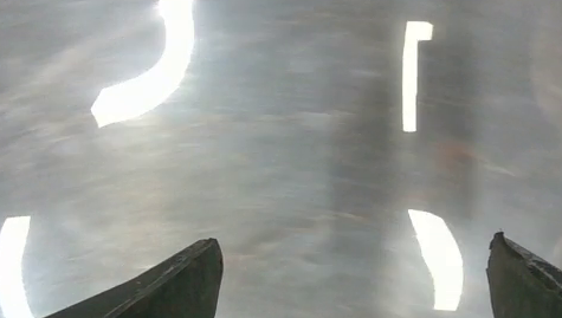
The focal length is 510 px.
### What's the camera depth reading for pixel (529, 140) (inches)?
8.4

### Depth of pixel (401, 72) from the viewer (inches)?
8.5

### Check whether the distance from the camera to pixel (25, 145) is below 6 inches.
Nope

